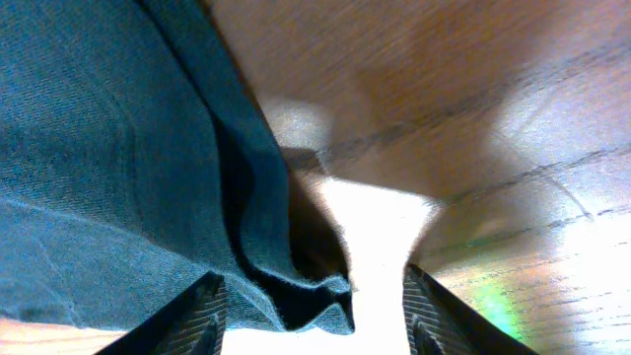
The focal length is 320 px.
What is the full left/right, up/down, forward/back move of the jaws toward the fabric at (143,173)? (Unit: inches) Positive means right and down and forward. Answer: -1.7, -1.5, +0.0
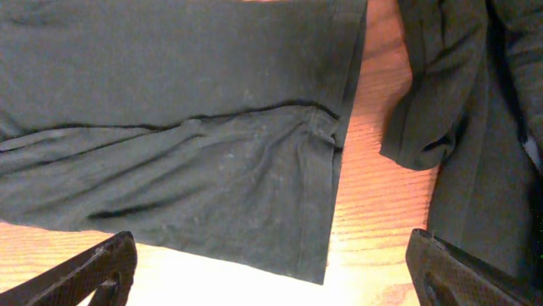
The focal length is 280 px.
What is the full left/right, up/down, forward/back move of the jaws toward the dark garment at (176,100)? (Unit: inches) Count right and down and forward as positive. Answer: -3.6, -0.2, +7.5
